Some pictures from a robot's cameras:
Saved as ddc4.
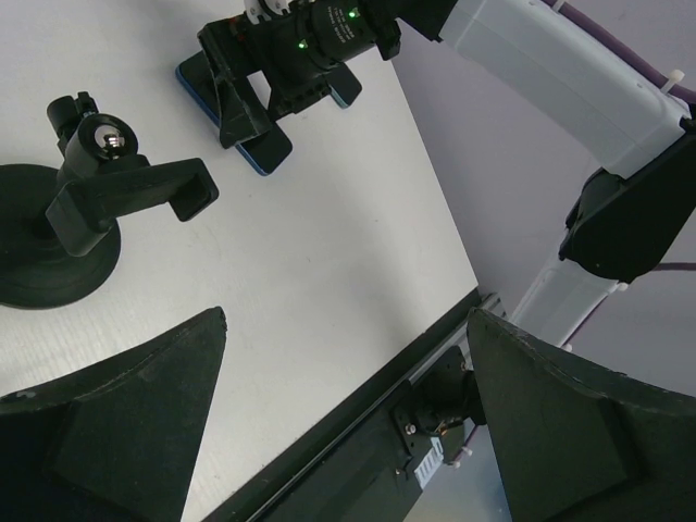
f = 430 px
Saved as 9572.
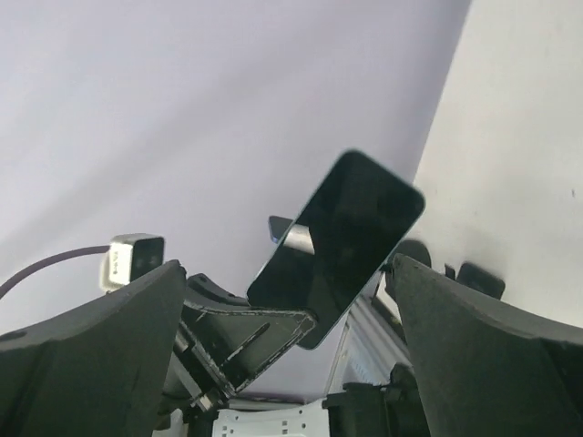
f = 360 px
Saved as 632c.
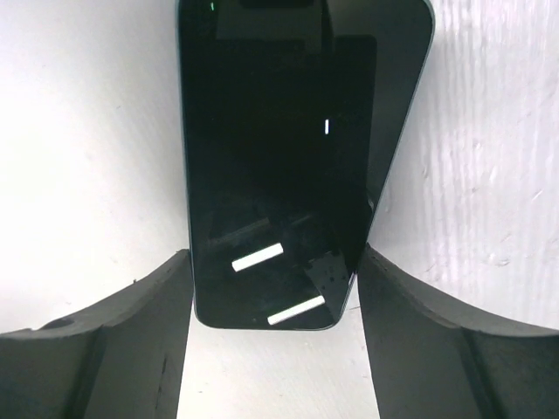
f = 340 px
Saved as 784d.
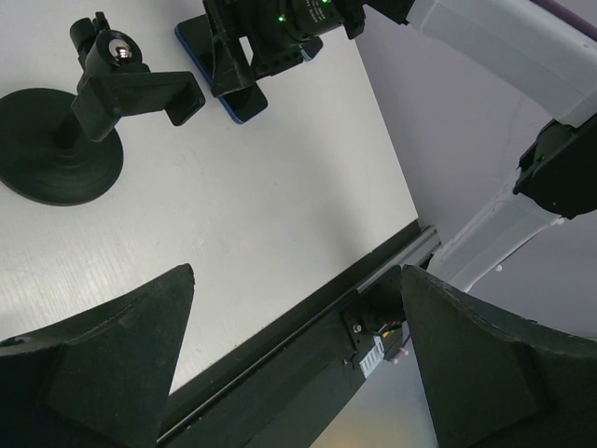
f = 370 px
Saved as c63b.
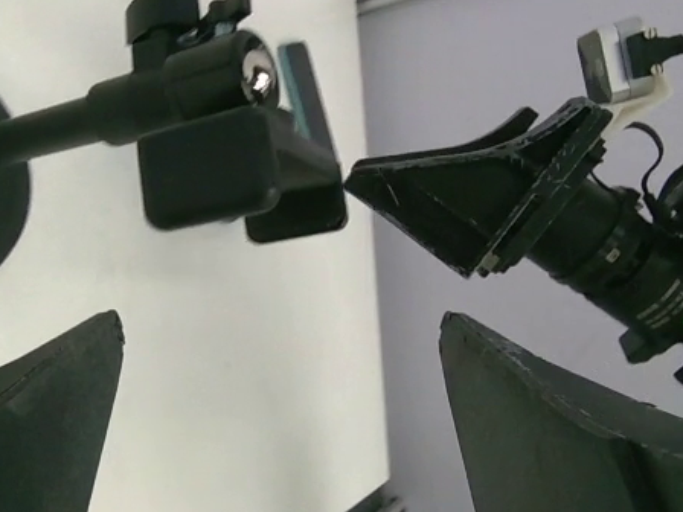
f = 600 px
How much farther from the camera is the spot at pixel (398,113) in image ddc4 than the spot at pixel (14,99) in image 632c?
61.4 centimetres
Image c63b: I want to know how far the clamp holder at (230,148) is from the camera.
13.7 centimetres
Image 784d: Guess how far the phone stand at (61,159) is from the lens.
32.9 centimetres
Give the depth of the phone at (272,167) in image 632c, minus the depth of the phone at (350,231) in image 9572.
-13.9 centimetres
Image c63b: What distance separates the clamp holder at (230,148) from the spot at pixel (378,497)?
72.9 centimetres
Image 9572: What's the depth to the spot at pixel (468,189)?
50.5 centimetres
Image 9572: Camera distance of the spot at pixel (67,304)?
64.5 centimetres
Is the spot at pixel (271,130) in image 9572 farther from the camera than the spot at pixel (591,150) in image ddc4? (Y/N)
Y
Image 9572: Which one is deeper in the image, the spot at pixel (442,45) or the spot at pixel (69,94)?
the spot at pixel (442,45)
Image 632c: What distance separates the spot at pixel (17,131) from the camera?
14.8 centimetres
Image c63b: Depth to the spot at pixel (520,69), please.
83.1 centimetres
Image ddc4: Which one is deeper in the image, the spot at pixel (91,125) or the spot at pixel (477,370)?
the spot at pixel (91,125)
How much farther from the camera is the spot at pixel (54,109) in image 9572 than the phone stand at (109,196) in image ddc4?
37.0 centimetres
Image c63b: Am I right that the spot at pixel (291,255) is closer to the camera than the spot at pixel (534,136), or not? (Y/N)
N
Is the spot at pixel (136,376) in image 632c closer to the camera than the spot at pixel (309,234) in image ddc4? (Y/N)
Y
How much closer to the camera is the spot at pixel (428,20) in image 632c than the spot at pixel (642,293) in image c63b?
25.1 centimetres
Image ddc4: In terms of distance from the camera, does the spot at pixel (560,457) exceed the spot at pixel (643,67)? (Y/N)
N
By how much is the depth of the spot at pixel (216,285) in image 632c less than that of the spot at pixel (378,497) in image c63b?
63.1 centimetres
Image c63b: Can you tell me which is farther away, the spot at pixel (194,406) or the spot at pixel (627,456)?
the spot at pixel (194,406)
